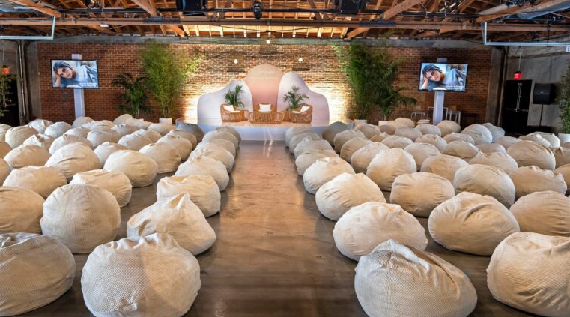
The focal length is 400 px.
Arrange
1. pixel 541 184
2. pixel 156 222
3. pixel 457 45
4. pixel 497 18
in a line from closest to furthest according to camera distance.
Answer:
1. pixel 156 222
2. pixel 541 184
3. pixel 497 18
4. pixel 457 45

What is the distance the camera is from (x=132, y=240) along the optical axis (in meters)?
2.92

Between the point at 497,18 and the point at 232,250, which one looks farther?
the point at 497,18

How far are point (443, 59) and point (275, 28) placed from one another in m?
5.78

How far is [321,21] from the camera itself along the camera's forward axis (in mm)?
10450

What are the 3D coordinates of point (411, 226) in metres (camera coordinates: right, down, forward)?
(1.14, 0.62, 3.77)

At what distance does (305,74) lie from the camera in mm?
13803

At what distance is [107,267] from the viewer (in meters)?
2.68

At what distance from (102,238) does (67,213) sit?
41 centimetres

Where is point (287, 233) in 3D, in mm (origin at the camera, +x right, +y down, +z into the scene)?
(14, 824, 4461)

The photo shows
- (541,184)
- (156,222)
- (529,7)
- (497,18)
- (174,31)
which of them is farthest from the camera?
(174,31)

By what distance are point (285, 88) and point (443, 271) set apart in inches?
446

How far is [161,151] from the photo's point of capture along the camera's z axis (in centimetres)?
675

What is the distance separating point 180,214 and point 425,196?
2.91 m

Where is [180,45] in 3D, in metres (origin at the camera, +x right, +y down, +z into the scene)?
(-3.58, -3.85, 13.20)

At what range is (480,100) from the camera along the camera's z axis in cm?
1450

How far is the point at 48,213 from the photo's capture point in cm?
367

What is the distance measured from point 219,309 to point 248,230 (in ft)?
5.22

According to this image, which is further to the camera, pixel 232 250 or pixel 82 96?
pixel 82 96

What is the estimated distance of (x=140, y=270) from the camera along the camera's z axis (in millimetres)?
2663

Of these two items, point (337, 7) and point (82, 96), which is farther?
point (82, 96)

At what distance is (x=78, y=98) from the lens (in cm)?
1264

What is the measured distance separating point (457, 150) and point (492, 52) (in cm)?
881
